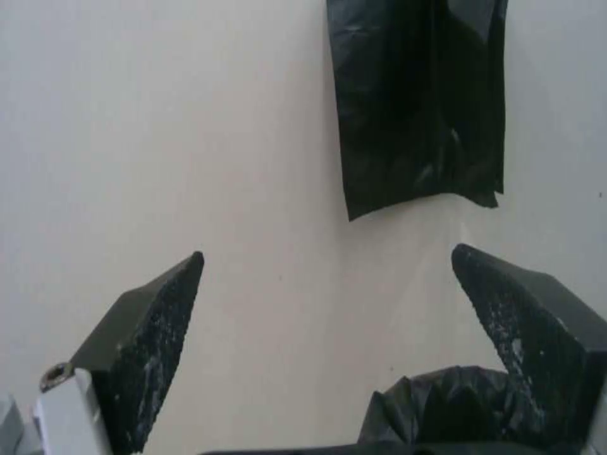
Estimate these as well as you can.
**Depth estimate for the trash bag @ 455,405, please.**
33.8 centimeters.

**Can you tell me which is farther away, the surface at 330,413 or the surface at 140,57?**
The surface at 330,413.

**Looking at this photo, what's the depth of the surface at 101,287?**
55.9 centimeters.

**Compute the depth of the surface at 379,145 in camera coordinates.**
47.0 centimeters.

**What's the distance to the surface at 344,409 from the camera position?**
60.4 centimeters.

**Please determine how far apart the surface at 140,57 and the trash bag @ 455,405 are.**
57.3 centimeters.

